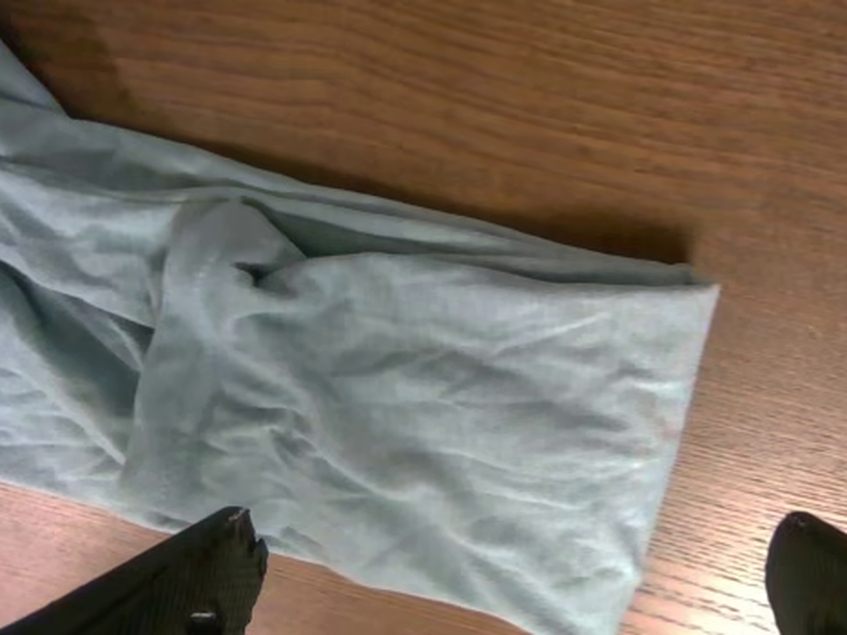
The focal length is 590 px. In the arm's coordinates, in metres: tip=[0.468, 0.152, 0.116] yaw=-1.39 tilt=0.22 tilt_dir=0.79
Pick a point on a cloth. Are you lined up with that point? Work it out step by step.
Cloth: pixel (238, 336)
Where the gripper would land: (554, 356)
Offset right in the picture ≈ -0.107 m
Offset up in the picture ≈ 0.003 m
Picture right, in the arm's axes = (cos(yaw), sin(yaw)) = (cos(-1.39), sin(-1.39)) = (0.180, -0.984)
Picture up, in the arm's axes = (-sin(yaw), cos(yaw)) = (0.984, 0.180)
Move = offset right × picture right + offset up × picture up = -0.107 × (0.180, -0.984) + 0.003 × (0.984, 0.180) = (-0.016, 0.106) m
Target = tip + move = (0.468, 0.152) + (-0.016, 0.106) = (0.452, 0.258) m
Distance to move = √((-0.016)² + 0.106²) = 0.107 m
Lined up (within 0.02 m)? 0.107 ≥ 0.02, so no
